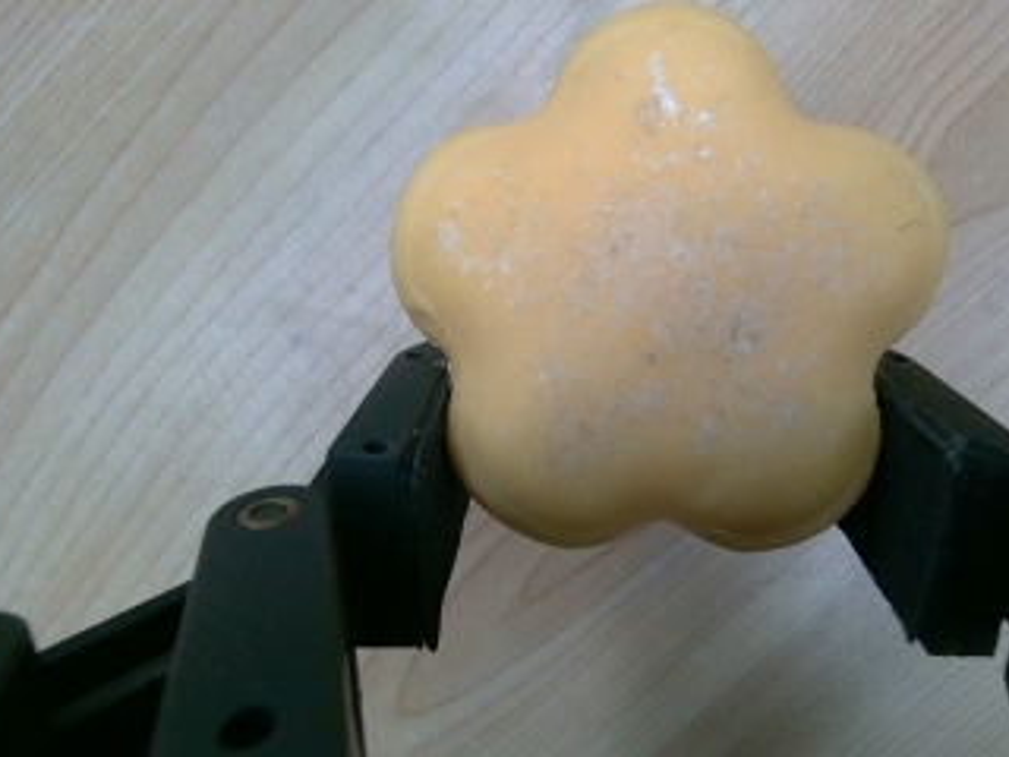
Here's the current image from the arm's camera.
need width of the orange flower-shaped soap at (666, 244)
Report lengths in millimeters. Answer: 59 millimeters.
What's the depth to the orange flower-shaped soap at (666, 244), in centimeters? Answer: 6.8 centimeters.
